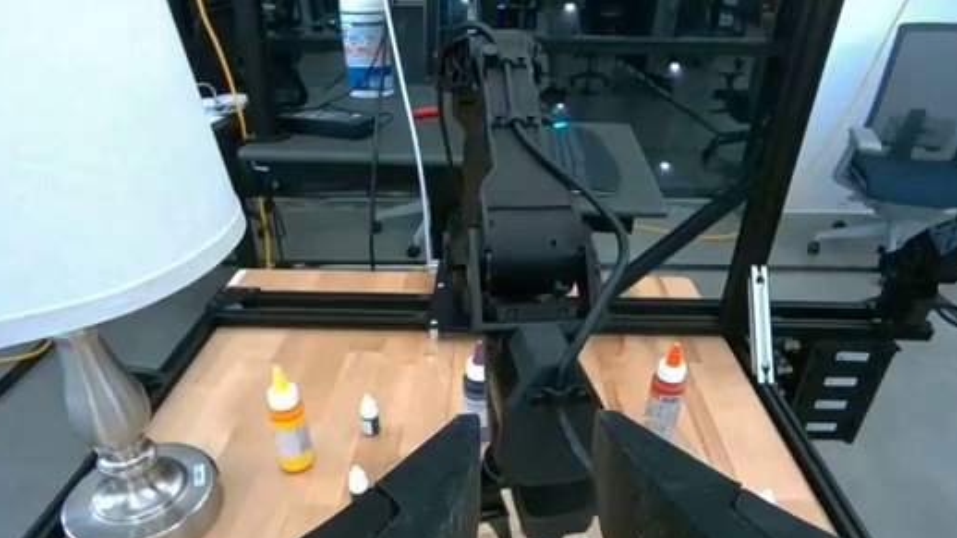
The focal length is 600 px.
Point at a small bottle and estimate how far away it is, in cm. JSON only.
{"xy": [287, 411], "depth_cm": 57.8}
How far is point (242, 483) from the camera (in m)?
0.603
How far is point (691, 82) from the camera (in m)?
3.557
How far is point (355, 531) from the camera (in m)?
0.063
